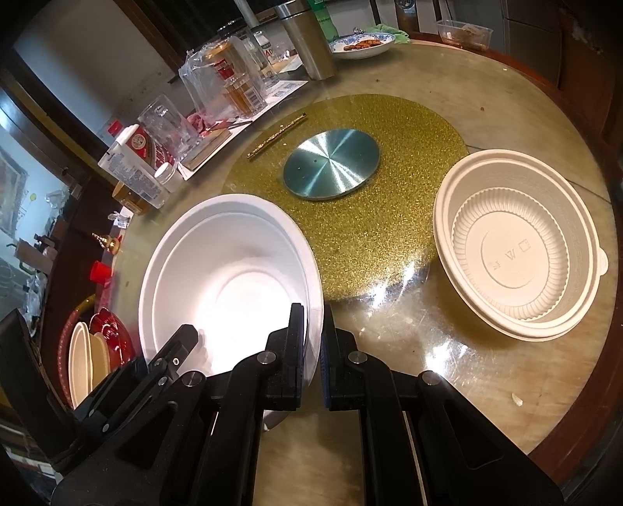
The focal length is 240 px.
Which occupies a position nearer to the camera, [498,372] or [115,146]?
[498,372]

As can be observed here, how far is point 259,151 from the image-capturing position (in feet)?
1.08

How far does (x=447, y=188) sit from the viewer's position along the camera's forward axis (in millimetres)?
141

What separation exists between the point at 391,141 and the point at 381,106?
8.6cm

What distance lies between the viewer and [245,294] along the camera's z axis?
17.4cm

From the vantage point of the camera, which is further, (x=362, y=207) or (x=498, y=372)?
(x=362, y=207)

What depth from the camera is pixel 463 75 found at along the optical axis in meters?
0.29

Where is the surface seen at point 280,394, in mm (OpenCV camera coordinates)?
(-9, 44, 66)

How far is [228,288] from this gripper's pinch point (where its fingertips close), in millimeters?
83

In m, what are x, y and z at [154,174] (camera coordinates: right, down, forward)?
(-0.292, -0.151, 0.370)

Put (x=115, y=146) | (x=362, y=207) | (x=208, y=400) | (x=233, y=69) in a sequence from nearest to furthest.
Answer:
(x=208, y=400), (x=362, y=207), (x=115, y=146), (x=233, y=69)

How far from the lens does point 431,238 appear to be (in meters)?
0.19

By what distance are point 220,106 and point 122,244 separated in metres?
0.39

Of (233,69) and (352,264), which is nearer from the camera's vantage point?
(352,264)

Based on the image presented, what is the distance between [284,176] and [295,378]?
24.9 cm

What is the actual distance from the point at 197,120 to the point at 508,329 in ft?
2.10

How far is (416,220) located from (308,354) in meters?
0.16

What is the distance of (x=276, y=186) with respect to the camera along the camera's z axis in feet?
0.93

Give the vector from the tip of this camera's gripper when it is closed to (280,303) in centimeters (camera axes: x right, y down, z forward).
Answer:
(-2.0, -0.3, 3.2)

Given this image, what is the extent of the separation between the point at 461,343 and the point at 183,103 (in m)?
1.76

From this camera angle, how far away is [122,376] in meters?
0.12

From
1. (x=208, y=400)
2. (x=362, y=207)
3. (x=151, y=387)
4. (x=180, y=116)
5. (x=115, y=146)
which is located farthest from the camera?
(x=180, y=116)

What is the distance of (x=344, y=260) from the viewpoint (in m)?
0.21

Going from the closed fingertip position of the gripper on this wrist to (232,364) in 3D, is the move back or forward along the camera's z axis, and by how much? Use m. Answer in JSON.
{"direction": "forward", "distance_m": 0.030}

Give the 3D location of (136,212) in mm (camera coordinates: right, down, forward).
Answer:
(-344, -84, 386)

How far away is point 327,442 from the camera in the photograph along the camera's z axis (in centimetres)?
16.1

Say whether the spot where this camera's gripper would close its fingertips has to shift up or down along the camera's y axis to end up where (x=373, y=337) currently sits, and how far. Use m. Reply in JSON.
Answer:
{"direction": "down", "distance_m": 0.034}
